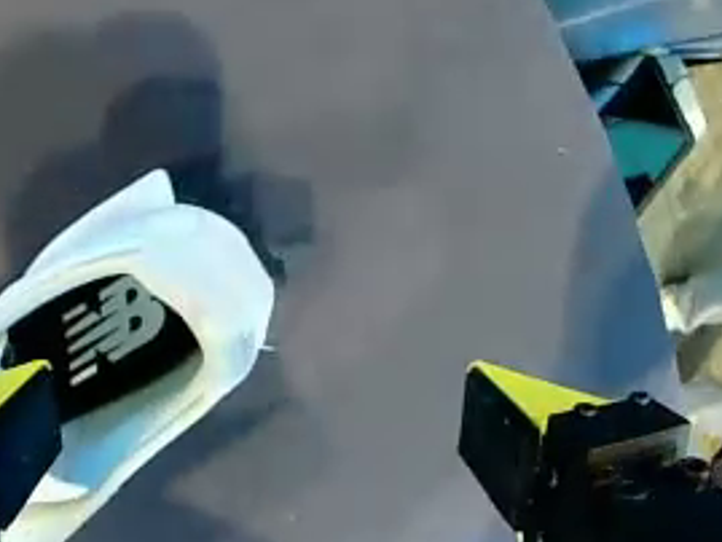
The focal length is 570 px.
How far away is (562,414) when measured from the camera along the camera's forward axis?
0.292 feet

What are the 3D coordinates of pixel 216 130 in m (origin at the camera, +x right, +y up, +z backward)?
(-0.068, 0.066, -0.255)

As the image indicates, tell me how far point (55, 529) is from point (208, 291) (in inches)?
4.36

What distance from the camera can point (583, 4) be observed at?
59.1 centimetres

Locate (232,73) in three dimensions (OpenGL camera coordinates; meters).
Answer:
(-0.060, 0.093, -0.252)

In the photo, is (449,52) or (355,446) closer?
(449,52)

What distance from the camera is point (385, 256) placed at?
29.6 centimetres

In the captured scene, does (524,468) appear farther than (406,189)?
No

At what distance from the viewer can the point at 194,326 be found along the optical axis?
15.9 centimetres

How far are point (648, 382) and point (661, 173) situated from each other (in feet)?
2.118

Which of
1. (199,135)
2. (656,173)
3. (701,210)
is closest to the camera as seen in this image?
(199,135)

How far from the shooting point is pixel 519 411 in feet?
0.307

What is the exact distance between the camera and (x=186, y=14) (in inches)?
9.42

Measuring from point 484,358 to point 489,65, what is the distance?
167 mm

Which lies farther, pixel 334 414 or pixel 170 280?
pixel 334 414

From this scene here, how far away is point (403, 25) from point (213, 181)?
0.128 meters

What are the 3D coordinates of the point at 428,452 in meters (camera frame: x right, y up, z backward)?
(0.043, -0.110, -0.331)

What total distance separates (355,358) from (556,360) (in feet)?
0.454

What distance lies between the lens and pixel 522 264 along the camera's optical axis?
32.6 cm

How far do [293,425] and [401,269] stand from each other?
0.101m

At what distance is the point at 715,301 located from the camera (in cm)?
134.1

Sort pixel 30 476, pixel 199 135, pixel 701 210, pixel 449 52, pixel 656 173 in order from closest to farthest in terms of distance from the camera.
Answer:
pixel 30 476
pixel 199 135
pixel 449 52
pixel 656 173
pixel 701 210

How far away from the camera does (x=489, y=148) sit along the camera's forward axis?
30.5cm
